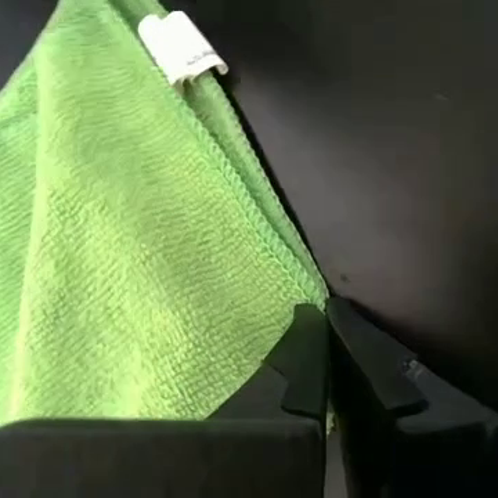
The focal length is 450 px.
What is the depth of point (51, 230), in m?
0.113
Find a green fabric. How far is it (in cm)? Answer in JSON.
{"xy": [78, 288], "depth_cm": 11.3}
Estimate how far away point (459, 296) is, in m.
0.094
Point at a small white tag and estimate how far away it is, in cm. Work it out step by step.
Pixel: (184, 56)
Endpoints: (157, 64), (201, 34)
Apparent span = √((201 - 157)² + (64 - 34)²) = 53 px
True span ≈ 1.4 cm
Depth = focal length × true span / apparent span = 450 × 1.4 / 53 = 11.9 cm
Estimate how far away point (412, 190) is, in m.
0.098
